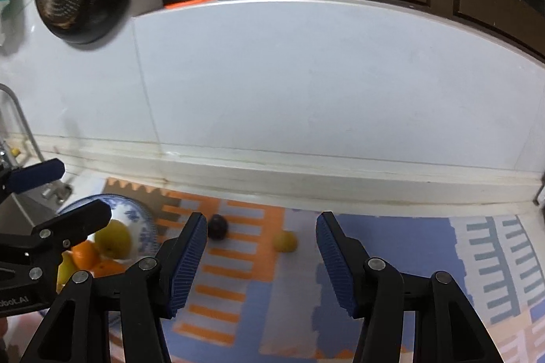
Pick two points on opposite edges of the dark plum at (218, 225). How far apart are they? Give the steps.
Real size ≈ 3.2 cm
Opposite edges: (218, 213), (218, 241)
Size in the image = 241 − 213 = 28 px
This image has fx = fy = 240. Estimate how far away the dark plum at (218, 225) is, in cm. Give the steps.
Distance = focal length × real size / size in the image = 240 × 3.2 / 28 = 27.4 cm
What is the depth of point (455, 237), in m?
0.233
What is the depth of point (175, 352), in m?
0.156
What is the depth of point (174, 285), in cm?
6.9
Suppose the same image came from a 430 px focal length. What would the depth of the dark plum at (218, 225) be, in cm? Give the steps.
Distance = focal length × real size / size in the image = 430 × 3.2 / 28 = 49.1 cm
